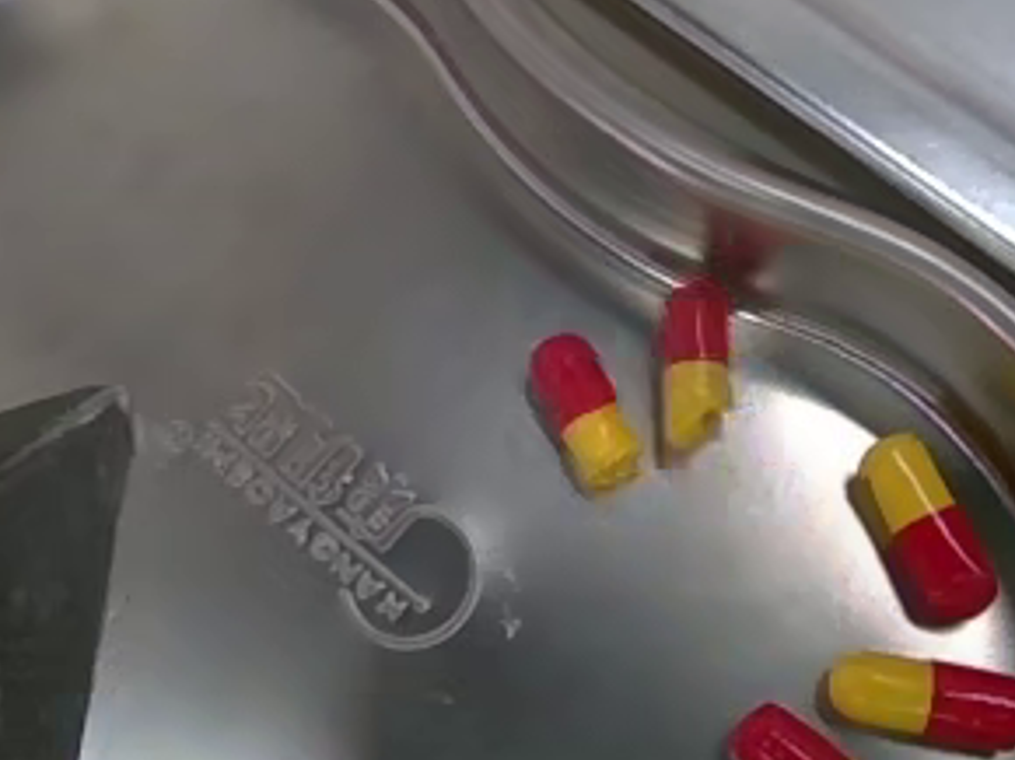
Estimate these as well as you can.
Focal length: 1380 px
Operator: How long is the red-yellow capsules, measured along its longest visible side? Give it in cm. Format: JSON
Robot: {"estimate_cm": 2.0}
